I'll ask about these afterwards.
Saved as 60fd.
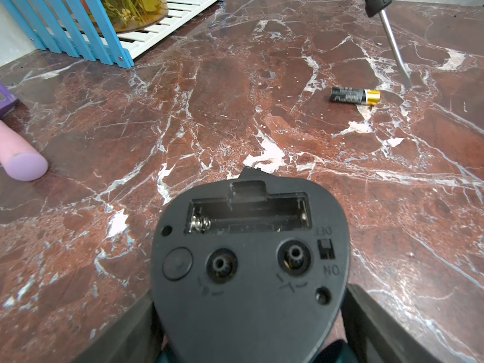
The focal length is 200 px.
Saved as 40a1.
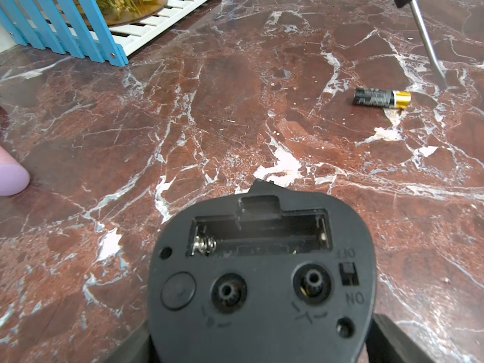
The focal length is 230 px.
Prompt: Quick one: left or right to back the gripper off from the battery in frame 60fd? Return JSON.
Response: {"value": "left"}

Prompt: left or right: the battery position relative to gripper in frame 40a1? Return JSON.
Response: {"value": "right"}

